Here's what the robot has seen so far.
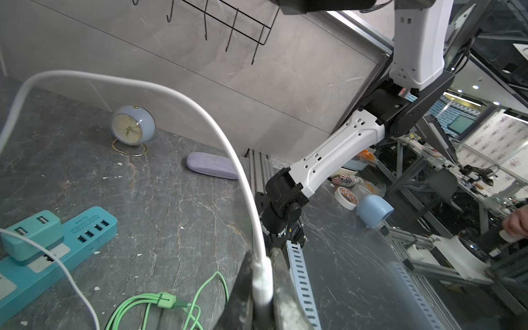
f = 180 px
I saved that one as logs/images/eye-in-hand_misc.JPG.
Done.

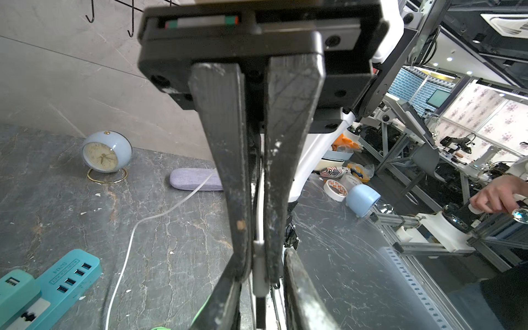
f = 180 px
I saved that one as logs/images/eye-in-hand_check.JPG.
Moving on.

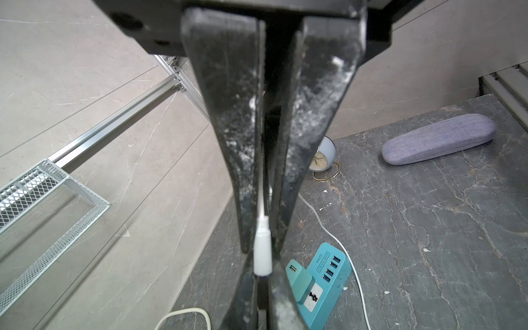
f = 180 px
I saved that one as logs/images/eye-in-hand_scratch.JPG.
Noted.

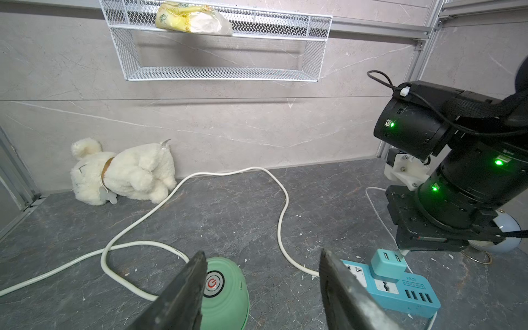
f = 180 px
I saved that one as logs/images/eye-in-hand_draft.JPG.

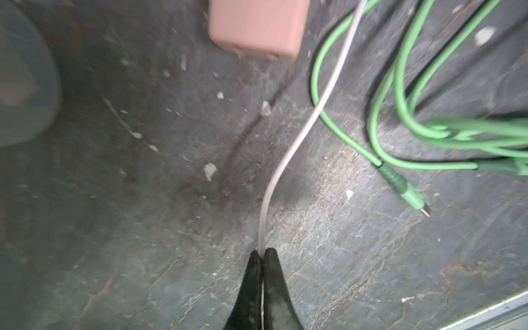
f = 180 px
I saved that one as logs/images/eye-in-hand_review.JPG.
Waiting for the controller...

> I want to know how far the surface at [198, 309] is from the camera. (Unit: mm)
153 mm
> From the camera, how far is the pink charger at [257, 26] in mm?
77 mm
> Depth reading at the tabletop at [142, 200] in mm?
130 mm
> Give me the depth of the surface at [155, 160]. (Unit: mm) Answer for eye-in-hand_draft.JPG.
470 mm
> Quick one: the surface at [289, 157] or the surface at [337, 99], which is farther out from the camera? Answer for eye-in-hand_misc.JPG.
The surface at [289, 157]
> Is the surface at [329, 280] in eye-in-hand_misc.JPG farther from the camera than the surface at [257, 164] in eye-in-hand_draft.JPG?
No
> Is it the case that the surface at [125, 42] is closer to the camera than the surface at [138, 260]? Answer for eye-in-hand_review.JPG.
Yes
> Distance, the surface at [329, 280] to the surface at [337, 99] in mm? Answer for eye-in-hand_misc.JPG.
520 mm
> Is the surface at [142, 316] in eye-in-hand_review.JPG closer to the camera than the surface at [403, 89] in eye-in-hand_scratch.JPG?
Yes
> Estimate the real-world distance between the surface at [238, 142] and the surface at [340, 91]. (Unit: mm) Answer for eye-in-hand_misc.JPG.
399 mm
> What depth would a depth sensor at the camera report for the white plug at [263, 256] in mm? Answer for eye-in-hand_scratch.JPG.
73 mm
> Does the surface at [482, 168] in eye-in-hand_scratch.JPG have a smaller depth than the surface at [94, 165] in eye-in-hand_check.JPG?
Yes
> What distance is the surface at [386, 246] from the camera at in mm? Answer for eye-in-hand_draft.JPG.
417 mm
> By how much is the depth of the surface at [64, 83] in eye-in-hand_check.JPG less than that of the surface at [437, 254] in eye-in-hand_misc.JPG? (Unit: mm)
185 mm
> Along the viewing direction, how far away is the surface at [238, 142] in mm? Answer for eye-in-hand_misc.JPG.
709 mm
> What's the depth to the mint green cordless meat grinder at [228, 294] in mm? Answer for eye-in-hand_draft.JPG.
219 mm
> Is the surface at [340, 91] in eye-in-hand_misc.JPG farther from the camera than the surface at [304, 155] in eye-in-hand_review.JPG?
Yes
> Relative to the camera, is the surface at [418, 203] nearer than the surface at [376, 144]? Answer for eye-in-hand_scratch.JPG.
Yes
